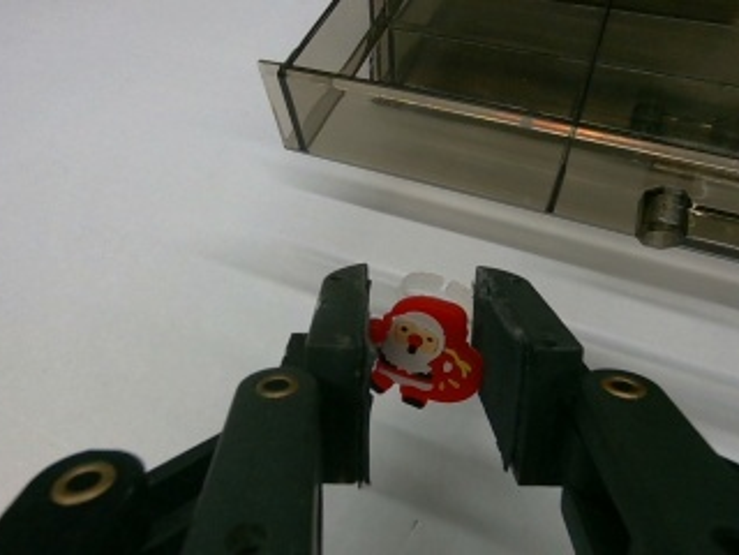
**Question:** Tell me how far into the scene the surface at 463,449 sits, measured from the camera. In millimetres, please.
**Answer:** Approximately 127 millimetres.

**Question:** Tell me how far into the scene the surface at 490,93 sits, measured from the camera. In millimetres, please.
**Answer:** Approximately 190 millimetres.

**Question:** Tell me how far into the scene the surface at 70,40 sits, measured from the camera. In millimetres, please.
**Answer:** Approximately 261 millimetres.

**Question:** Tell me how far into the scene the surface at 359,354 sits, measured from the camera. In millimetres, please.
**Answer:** Approximately 74 millimetres.

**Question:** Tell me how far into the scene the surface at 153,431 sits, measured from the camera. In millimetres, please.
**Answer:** Approximately 135 millimetres.

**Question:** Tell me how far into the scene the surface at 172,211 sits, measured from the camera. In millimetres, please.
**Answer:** Approximately 183 millimetres.

